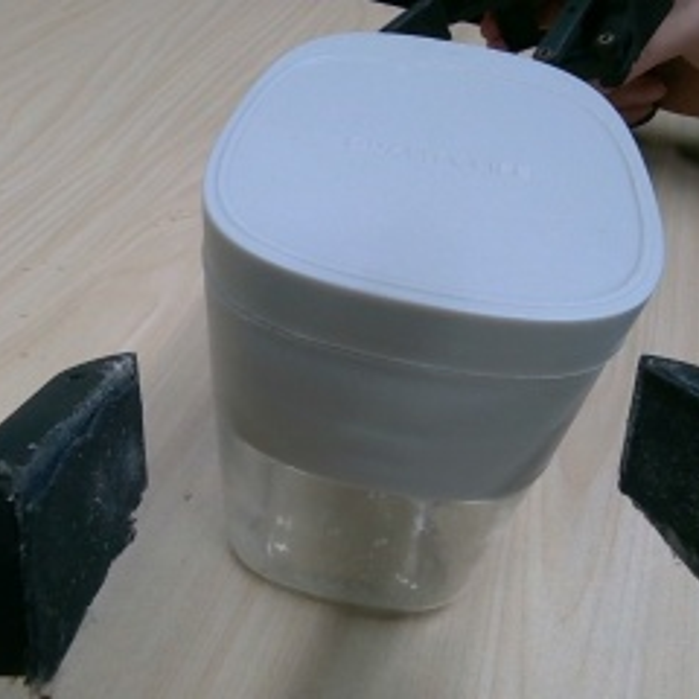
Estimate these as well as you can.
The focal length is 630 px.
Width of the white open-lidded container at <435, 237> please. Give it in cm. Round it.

It measures about 7 cm.

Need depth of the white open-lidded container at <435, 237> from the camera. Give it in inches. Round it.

Looks like 4 in.

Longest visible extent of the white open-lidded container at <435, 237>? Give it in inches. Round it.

It measures roughly 5 in.

